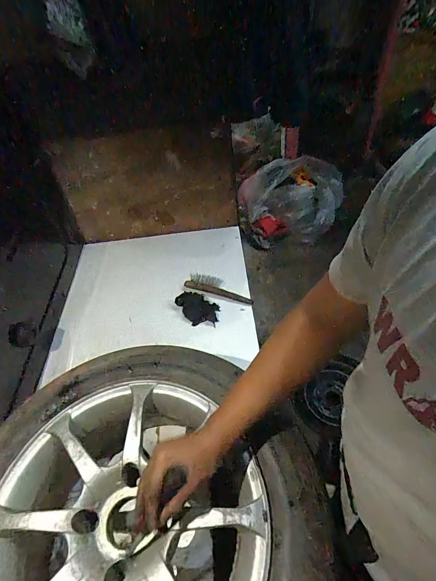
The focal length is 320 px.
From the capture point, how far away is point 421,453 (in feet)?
0.78

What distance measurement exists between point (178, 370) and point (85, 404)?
6.57 inches

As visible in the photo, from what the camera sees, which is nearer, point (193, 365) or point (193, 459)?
point (193, 459)

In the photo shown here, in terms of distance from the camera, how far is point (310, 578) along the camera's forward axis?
1.228 feet

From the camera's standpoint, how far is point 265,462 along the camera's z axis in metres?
0.47

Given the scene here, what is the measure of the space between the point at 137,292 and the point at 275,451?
0.64 m

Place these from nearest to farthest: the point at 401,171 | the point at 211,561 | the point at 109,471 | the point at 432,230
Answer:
the point at 432,230 → the point at 401,171 → the point at 109,471 → the point at 211,561

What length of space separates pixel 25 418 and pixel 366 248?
589 mm

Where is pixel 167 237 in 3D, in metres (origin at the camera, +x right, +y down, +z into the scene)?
(-0.169, -0.176, 1.073)

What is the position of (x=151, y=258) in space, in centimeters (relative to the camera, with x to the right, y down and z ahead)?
(-21.0, -10.2, 102.1)

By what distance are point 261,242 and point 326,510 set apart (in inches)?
60.16

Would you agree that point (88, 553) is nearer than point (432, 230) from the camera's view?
No

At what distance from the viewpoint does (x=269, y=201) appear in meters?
1.77

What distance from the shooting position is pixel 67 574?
408mm

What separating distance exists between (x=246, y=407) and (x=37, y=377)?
2.157 feet

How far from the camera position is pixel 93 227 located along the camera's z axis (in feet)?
3.62

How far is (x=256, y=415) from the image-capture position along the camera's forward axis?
41.5 centimetres

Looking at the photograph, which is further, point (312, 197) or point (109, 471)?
point (312, 197)

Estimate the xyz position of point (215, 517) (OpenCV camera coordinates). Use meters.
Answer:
(-0.004, 0.303, 0.431)

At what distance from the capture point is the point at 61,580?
40.5 cm

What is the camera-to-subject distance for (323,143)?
66.11 inches

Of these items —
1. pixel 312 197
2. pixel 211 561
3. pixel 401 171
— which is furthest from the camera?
pixel 312 197

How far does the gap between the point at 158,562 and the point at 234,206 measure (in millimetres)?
1627
